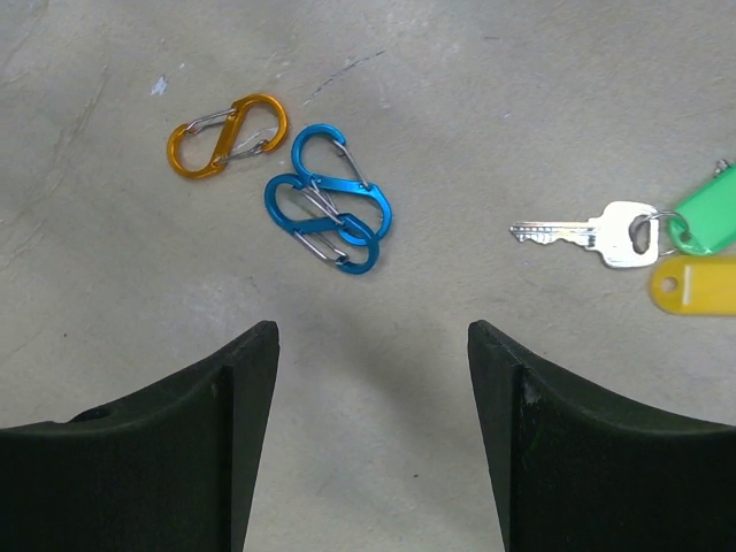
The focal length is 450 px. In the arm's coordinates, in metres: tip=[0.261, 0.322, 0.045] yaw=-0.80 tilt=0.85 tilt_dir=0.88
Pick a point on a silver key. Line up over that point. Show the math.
Silver key: pixel (604, 235)
Going straight down, the gripper lands at: (383, 317)
Offset right in the image ≈ 0.083 m
Offset up in the image ≈ 0.032 m
Image right, in the arm's axes = (cos(yaw), sin(yaw)) = (cos(-0.80), sin(-0.80)) = (0.697, -0.717)
Image up, in the arm's axes = (-sin(yaw), cos(yaw)) = (0.717, 0.697)
Move = offset right × image right + offset up × image up = 0.083 × (0.697, -0.717) + 0.032 × (0.717, 0.697) = (0.081, -0.037) m
New position = tip + move = (0.261, 0.322) + (0.081, -0.037) = (0.342, 0.285) m
Length of the move = √(0.081² + (-0.037)²) = 0.089 m
Lined up before moving (within 0.02 m)? 0.089 ≥ 0.02, so no
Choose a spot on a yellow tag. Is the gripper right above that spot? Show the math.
Yellow tag: pixel (688, 284)
Going straight down, the gripper lands at: (383, 317)
Offset right in the image ≈ 0.113 m
Offset up in the image ≈ 0.014 m
Image right, in the arm's axes = (cos(yaw), sin(yaw)) = (cos(-0.80), sin(-0.80)) = (0.697, -0.717)
Image up, in the arm's axes = (-sin(yaw), cos(yaw)) = (0.717, 0.697)
Move = offset right × image right + offset up × image up = 0.113 × (0.697, -0.717) + 0.014 × (0.717, 0.697) = (0.089, -0.071) m
New position = tip + move = (0.261, 0.322) + (0.089, -0.071) = (0.350, 0.251) m
Length of the move = √(0.089² + (-0.071)²) = 0.114 m
Lined up (within 0.02 m)? 0.114 ≥ 0.02, so no
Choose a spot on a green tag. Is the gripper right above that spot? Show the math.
Green tag: pixel (708, 209)
Going straight down, the gripper lands at: (383, 317)
Offset right in the image ≈ 0.118 m
Offset up in the image ≈ 0.041 m
Image right, in the arm's axes = (cos(yaw), sin(yaw)) = (cos(-0.80), sin(-0.80)) = (0.697, -0.717)
Image up, in the arm's axes = (-sin(yaw), cos(yaw)) = (0.717, 0.697)
Move = offset right × image right + offset up × image up = 0.118 × (0.697, -0.717) + 0.041 × (0.717, 0.697) = (0.112, -0.056) m
New position = tip + move = (0.261, 0.322) + (0.112, -0.056) = (0.373, 0.266) m
Length of the move = √(0.112² + (-0.056)²) = 0.125 m
Lined up (within 0.02 m)? 0.125 ≥ 0.02, so no
